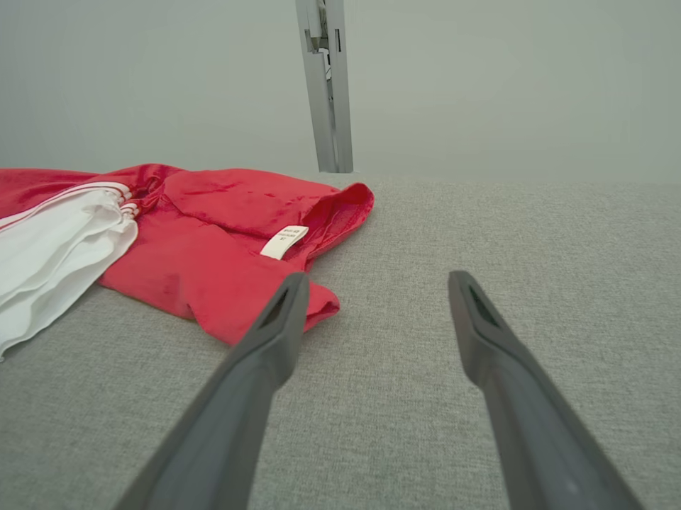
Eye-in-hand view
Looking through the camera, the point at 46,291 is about 25.8 centimeters away.
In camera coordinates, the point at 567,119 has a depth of 60.7 centimeters.
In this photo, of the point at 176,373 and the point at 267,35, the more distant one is the point at 267,35.
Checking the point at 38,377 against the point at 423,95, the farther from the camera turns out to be the point at 423,95.
